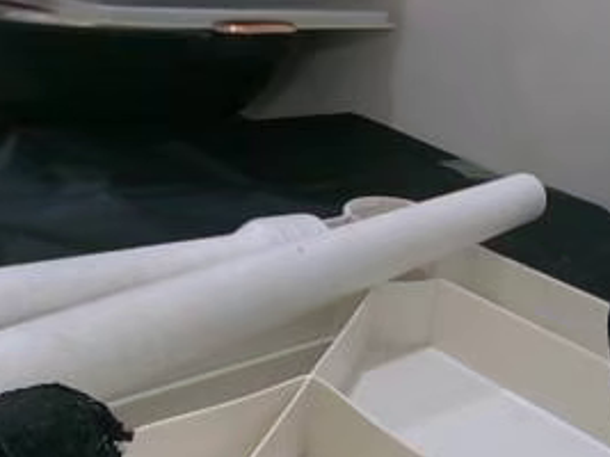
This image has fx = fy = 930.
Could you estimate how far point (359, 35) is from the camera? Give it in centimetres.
81.8 cm
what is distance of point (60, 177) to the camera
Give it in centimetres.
59.4 cm
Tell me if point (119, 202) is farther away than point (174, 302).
Yes
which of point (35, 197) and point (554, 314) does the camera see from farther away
Point (35, 197)
